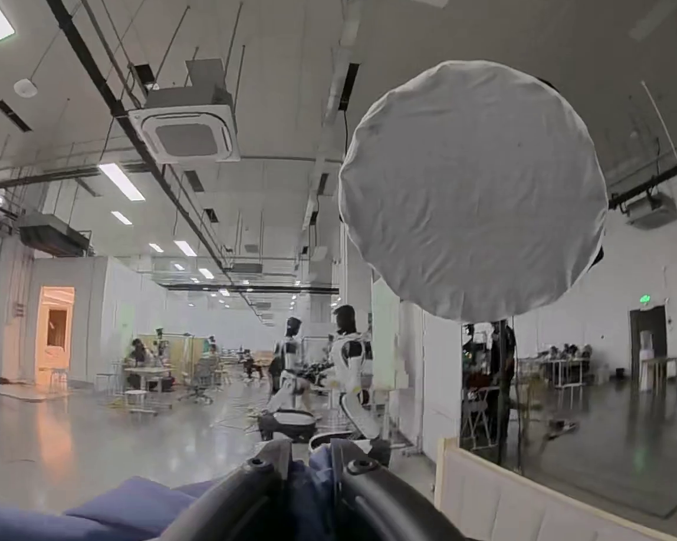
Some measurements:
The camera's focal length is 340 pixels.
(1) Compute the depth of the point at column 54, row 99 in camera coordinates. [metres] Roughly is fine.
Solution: 3.46 m
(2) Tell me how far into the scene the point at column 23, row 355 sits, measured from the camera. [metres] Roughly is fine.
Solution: 4.50 m
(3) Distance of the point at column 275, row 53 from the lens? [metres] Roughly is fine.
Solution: 3.65 m
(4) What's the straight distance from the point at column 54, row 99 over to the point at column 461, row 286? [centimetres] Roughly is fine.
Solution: 595 cm
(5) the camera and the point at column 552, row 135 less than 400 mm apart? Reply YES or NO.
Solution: NO
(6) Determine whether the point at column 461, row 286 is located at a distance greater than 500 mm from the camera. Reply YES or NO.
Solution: YES
